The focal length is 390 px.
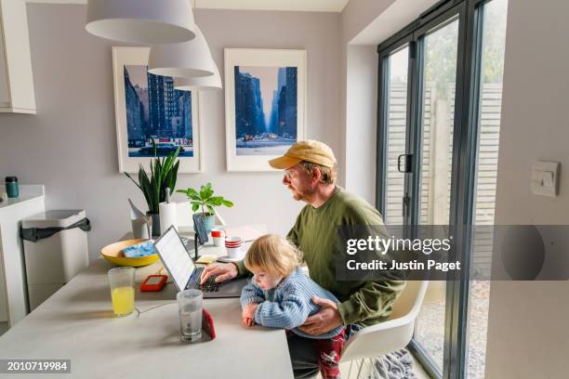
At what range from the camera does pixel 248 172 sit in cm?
346

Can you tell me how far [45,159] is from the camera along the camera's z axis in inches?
129

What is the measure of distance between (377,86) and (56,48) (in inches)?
103

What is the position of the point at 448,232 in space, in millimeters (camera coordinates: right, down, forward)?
(836, 220, 2006)

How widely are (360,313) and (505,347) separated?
48cm

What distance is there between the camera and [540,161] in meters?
1.11

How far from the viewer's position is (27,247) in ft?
9.93

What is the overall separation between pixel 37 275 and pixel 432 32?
3276 millimetres

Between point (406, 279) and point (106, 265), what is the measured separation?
1.38 metres

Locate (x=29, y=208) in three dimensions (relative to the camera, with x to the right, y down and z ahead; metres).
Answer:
(-2.03, 0.15, 3.13)

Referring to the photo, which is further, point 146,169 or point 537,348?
point 146,169

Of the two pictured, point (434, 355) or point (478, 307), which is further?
point (434, 355)

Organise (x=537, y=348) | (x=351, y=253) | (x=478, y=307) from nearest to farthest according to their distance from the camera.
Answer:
(x=537, y=348) → (x=351, y=253) → (x=478, y=307)

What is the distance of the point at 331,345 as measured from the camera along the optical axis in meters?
1.48

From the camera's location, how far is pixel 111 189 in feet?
11.1

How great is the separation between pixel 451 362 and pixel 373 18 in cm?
206

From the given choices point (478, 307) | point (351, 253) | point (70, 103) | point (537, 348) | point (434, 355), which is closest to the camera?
point (537, 348)

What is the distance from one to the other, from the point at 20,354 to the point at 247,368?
640mm

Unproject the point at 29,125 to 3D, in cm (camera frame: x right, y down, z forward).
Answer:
(-210, -53, 325)

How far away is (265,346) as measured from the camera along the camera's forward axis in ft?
3.72

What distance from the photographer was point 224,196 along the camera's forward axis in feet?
11.5

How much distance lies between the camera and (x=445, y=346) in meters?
2.07

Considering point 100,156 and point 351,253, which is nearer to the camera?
point 351,253
